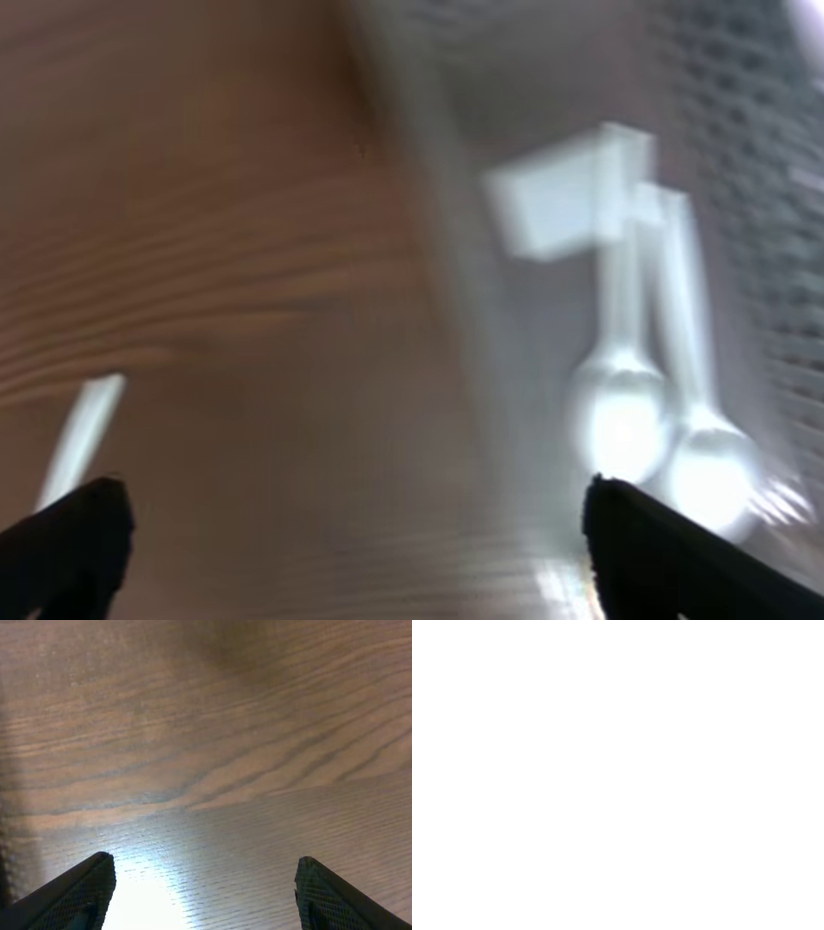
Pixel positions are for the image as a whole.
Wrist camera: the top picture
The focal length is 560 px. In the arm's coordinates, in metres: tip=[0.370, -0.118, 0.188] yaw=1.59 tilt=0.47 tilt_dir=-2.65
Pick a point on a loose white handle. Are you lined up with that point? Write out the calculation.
Loose white handle: at (82, 438)
Where the gripper would land: (438, 362)
Gap right in the image ≈ -0.217 m
Gap up in the image ≈ -0.057 m
Image right, in the arm's axes = (cos(yaw), sin(yaw)) = (cos(1.59), sin(1.59)) = (-0.019, 1.000)
Image up, in the arm's axes = (-sin(yaw), cos(yaw)) = (-1.000, -0.019)
Move = gap right × image right + gap up × image up = -0.217 × (-0.019, 1.000) + (-0.057) × (-1.000, -0.019) = (0.061, -0.216) m
New position = tip + move = (0.370, -0.118) + (0.061, -0.216) = (0.431, -0.334) m
Length of the move = √(0.061² + (-0.216)²) = 0.224 m
Lined up (within 0.02 m)? 0.224 ≥ 0.02, so no
